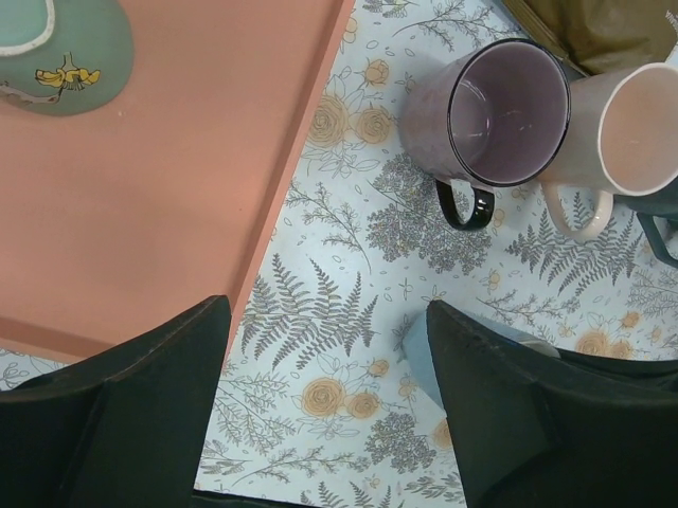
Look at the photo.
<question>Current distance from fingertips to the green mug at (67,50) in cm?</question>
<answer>~19.1 cm.</answer>
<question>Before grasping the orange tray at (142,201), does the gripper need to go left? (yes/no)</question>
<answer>Yes.</answer>
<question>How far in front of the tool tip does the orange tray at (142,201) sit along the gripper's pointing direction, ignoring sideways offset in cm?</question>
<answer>~13.1 cm.</answer>
